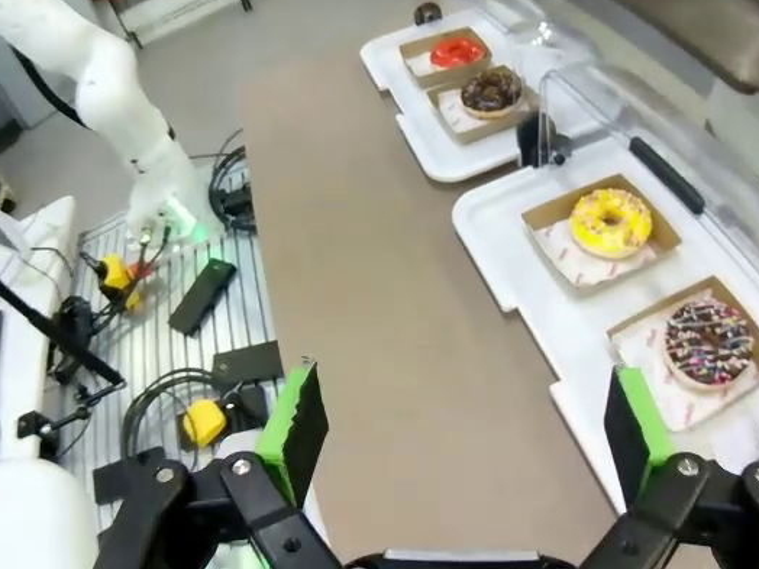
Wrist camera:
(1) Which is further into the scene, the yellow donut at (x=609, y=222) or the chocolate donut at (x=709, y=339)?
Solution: The yellow donut
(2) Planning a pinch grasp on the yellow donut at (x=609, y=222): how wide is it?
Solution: About 0.095m
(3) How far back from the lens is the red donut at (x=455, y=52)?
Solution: About 0.876m
